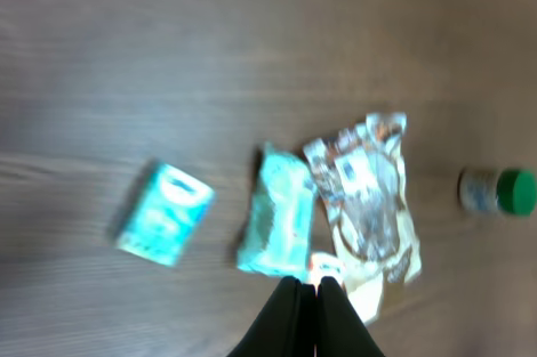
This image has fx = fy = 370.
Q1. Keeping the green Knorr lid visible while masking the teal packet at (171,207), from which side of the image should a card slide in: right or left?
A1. left

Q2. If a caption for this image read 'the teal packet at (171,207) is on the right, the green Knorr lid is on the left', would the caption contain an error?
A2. yes

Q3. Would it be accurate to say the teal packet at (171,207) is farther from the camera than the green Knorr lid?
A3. no

